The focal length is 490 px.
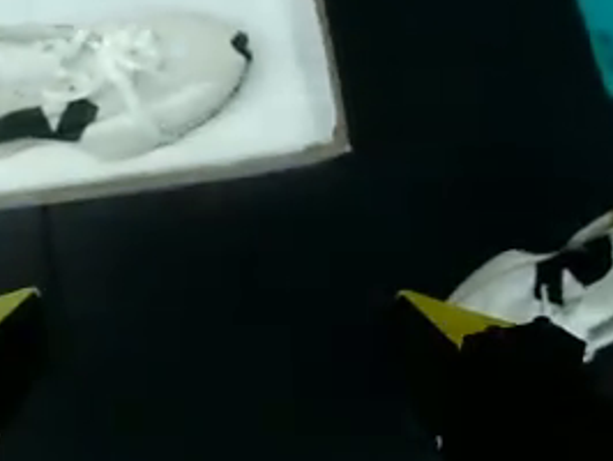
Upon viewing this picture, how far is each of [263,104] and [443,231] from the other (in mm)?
193

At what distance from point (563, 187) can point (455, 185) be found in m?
0.130

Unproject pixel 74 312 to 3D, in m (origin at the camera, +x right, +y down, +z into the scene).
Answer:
(-0.189, 0.077, 0.376)

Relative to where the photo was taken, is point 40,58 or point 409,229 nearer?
point 40,58

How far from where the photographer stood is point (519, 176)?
436 mm

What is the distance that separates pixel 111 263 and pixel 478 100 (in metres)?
0.354

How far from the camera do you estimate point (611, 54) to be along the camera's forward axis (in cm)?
42.0

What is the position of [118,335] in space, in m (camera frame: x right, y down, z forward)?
(-0.152, 0.094, 0.384)

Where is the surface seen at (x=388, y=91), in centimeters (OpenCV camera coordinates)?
(7.3, -11.8, 40.8)

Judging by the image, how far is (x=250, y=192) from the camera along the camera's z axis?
1.292 ft

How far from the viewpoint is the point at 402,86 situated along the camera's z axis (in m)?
0.410

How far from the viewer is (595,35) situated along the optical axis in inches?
17.13

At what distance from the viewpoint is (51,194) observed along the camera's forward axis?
11.36 inches

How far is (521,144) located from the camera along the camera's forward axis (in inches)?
17.13

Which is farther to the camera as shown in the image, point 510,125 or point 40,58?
point 510,125

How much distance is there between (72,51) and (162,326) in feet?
0.754

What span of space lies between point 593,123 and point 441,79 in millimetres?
194

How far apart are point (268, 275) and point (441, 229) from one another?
156mm

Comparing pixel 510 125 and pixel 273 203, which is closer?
pixel 273 203

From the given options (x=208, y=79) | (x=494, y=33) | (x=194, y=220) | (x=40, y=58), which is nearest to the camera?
(x=40, y=58)

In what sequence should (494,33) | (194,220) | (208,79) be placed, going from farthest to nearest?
(494,33)
(194,220)
(208,79)

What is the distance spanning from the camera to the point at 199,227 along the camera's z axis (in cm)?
38.9

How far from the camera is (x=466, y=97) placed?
1.384ft
